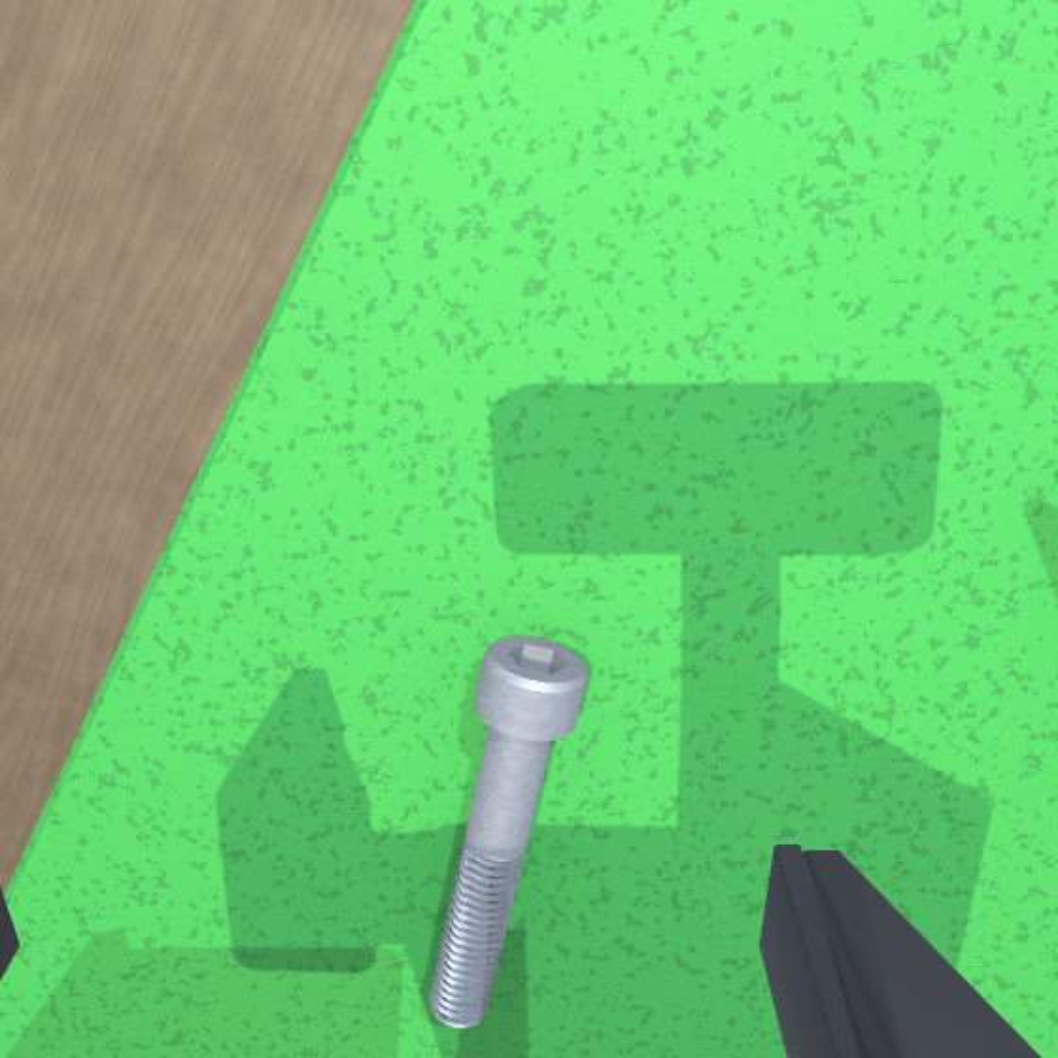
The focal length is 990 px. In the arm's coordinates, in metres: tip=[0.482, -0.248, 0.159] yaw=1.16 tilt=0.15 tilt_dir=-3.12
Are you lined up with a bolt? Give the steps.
Bolt: pixel (501, 811)
Spot straight below the gripper: (486, 553)
Gap right in the image: about 0.004 m
Gap up in the image: about -0.043 m
Image right, in the arm's axes = (cos(yaw), sin(yaw)) = (cos(1.16), sin(1.16)) = (0.399, 0.917)
Image up, in the arm's axes = (-sin(yaw), cos(yaw)) = (-0.917, 0.399)
Move = gap right * image right + gap up * image up = 0.004 * (0.399, 0.917) + (-0.043) * (-0.917, 0.399) = (0.041, -0.013) m
Goal = tip + move = (0.482, -0.248) + (0.041, -0.013) = (0.523, -0.261) m
Distance to move = sqrt(0.041^2 + (-0.013)^2) = 0.043 m
Lined up (within 0.02 m)? 0.043 >= 0.02, so no
